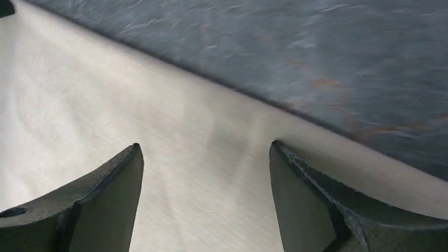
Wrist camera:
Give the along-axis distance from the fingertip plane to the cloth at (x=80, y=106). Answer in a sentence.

The approach-axis offset between the TCP and the cloth at (x=80, y=106) is 7.9 centimetres.

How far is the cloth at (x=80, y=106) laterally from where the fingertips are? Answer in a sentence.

The arm's lateral step to align the jaws with the cloth at (x=80, y=106) is 9.7 centimetres to the left.

